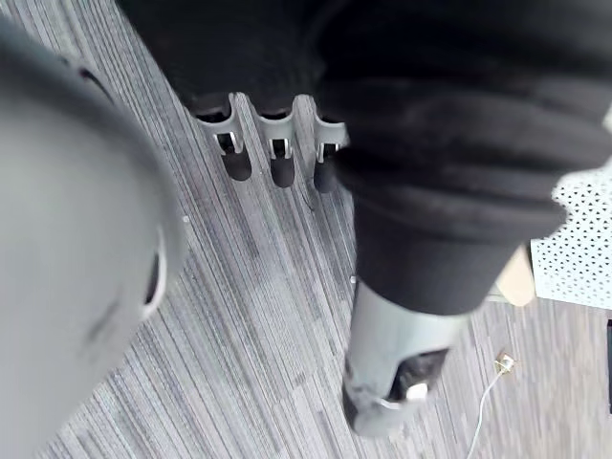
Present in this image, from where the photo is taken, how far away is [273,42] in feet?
0.186

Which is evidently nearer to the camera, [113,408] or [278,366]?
[113,408]

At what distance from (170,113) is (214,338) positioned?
0.459m

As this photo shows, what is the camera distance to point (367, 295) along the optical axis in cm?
7.3

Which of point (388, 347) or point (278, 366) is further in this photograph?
point (278, 366)

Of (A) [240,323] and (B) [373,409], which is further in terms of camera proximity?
(A) [240,323]

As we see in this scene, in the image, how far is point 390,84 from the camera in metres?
0.047

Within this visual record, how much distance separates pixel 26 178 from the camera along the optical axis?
102 millimetres

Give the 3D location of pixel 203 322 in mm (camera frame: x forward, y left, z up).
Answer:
(600, 229, -175)

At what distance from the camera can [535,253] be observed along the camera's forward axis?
520mm

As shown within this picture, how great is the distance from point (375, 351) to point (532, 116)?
7.3 centimetres

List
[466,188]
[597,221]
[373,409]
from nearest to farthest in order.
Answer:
[466,188]
[373,409]
[597,221]

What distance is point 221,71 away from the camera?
0.068m

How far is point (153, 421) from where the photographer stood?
551 millimetres

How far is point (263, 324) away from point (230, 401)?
6.87 inches

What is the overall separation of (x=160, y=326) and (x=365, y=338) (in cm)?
58.4

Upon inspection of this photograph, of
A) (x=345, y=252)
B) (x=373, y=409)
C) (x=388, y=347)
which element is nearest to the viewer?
(x=388, y=347)

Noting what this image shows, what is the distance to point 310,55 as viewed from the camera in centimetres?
5.7

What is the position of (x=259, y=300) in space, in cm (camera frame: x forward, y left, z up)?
(66.9, 12.5, -14.4)

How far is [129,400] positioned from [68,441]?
0.101 m

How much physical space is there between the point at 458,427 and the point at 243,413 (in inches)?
36.63

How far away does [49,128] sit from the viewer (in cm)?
11.6

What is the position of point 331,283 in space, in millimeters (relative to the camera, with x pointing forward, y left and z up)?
(782, -49, -122)
